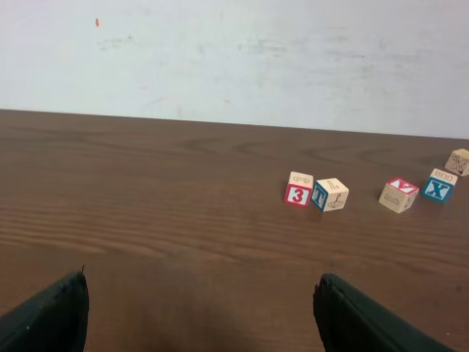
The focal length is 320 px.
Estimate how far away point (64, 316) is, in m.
0.081
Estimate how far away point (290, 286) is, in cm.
29.9
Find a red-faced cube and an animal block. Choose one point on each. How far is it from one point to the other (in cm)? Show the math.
Red-faced cube: at (301, 181), depth ≈ 39.8 cm
Animal block: at (329, 197), depth ≈ 38.0 cm
Difference in the image plane ≈ 3.4 cm
Depth difference = 39.8 - 38.0 = 1.8 cm
Straight-line distance = sqrt(difference in the image plane^2 + depth difference^2) = sqrt(3.4^2 + 1.8^2) = 3.8 cm
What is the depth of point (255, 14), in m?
0.505
